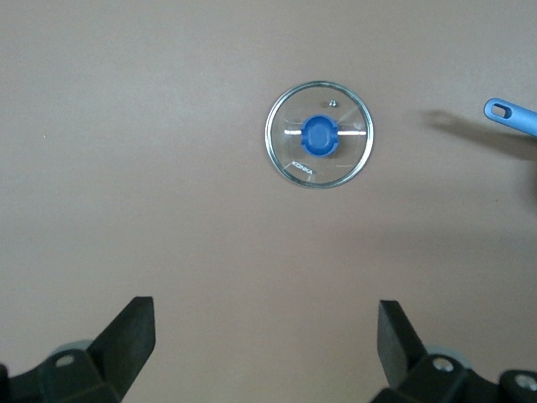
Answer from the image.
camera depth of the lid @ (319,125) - 56.1 cm
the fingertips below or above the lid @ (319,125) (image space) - below
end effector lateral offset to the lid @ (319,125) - right by 5.2 cm
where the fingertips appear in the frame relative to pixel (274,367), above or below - above
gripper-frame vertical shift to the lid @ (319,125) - up by 10.5 cm
